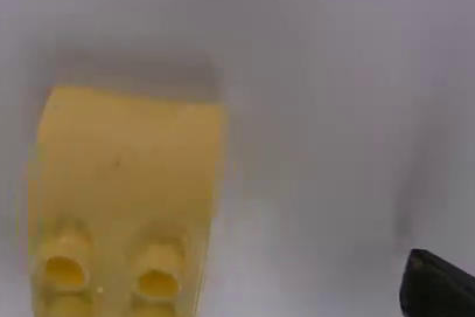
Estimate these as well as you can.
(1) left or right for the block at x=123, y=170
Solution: left
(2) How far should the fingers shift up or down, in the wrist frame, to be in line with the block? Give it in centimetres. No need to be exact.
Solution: up: 3 centimeters
